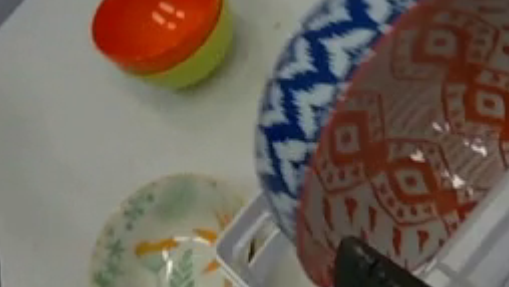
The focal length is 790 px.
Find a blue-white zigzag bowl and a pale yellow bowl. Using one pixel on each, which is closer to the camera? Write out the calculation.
Blue-white zigzag bowl: at (349, 21), depth ≈ 21.5 cm
Pale yellow bowl: at (197, 67), depth ≈ 63.5 cm
Depths: 21.5 < 63.5
Closer: blue-white zigzag bowl
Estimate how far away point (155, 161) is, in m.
0.67
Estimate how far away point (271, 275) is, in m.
0.56
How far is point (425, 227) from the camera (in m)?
0.27
